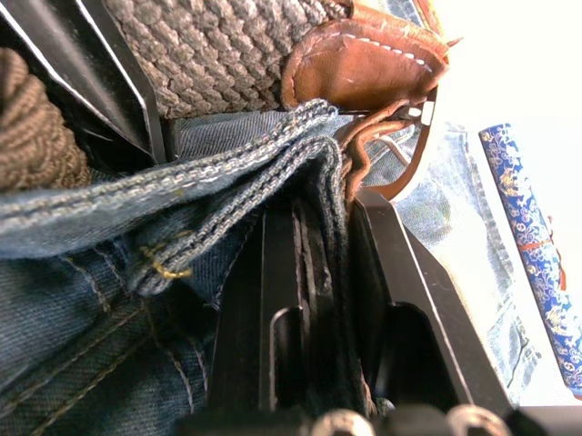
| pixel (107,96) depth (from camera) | 7.6 centimeters. |
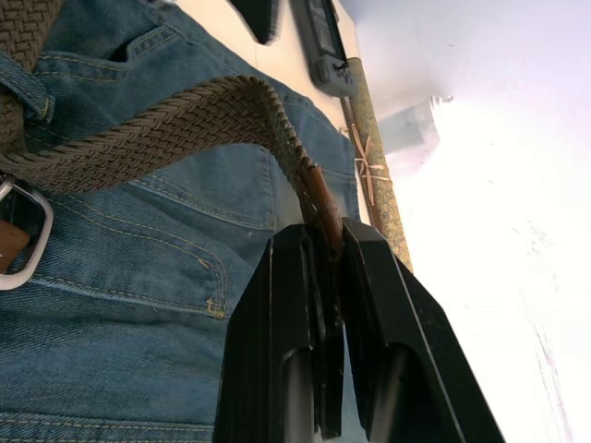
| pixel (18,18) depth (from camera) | 15.6 centimeters. |
